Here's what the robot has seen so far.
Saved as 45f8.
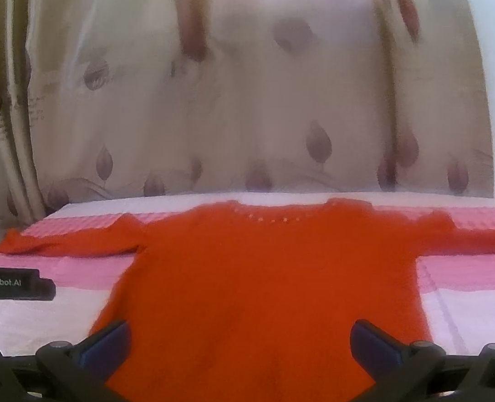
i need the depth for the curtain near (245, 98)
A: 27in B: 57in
A
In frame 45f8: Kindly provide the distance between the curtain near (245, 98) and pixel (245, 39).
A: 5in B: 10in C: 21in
A
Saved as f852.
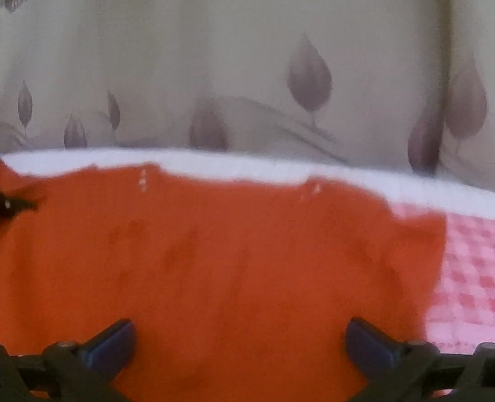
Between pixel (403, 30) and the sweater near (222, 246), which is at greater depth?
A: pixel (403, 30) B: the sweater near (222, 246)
A
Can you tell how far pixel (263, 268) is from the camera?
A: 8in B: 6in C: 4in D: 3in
A
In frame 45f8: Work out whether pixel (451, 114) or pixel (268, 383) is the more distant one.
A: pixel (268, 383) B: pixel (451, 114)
B
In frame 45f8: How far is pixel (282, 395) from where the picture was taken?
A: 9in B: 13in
A
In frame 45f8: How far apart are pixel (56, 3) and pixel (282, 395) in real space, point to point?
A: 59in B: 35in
B
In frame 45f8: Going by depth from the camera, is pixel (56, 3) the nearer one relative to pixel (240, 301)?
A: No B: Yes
A
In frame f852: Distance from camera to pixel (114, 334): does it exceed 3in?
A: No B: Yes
B
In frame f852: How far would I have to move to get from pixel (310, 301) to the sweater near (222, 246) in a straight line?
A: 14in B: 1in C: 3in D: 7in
C
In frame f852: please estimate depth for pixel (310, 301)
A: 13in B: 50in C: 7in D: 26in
C
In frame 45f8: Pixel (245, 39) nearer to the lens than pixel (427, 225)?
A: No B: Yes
A
